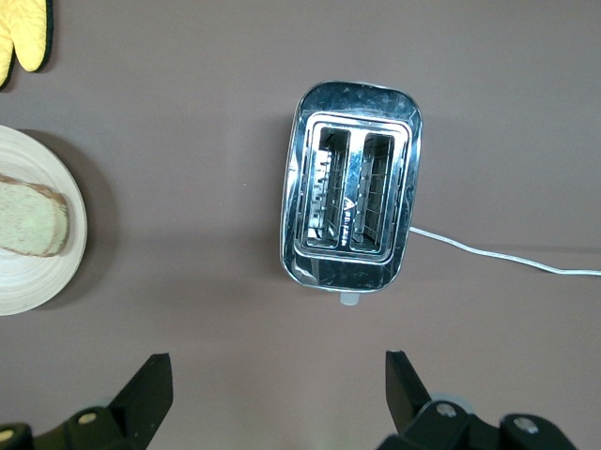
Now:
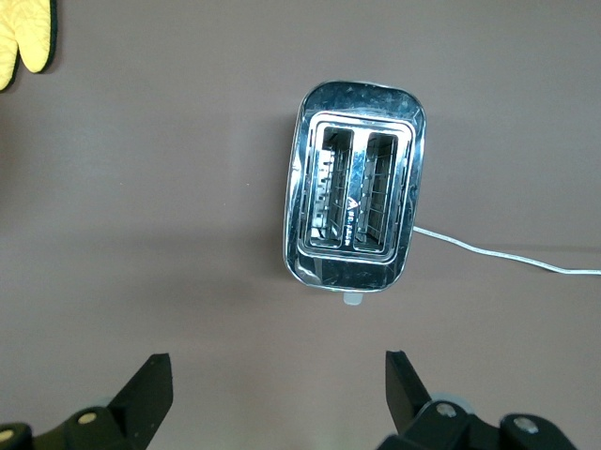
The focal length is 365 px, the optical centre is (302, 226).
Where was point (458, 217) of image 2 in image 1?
[455, 218]
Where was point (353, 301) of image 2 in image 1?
[350, 301]
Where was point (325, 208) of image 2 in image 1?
[322, 208]
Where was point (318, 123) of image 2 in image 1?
[315, 123]
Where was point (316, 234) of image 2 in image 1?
[313, 235]
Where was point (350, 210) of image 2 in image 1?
[347, 210]
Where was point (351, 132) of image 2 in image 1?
[348, 133]
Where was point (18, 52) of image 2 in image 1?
[13, 50]
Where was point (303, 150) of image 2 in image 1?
[300, 150]
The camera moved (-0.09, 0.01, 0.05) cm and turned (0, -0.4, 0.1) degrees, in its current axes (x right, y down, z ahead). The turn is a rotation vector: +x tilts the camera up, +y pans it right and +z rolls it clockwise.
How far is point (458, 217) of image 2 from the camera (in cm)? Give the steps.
Same point in image 1: (455, 218)
Lens distortion: small
Without the rotation = (455, 218) rotated by (0, 0.4, -0.1) degrees = (458, 218)
Parallax in y = 218 - 217 = 1 px, too small to triangulate
Estimated depth: about 61.5 cm
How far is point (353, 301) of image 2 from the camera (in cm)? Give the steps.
Same point in image 1: (350, 301)
Lens distortion: small
Without the rotation = (350, 301) rotated by (0, 0.4, -0.1) degrees = (353, 301)
Parallax in x = 353 - 353 = 0 px, too small to triangulate
Estimated depth: about 49.7 cm
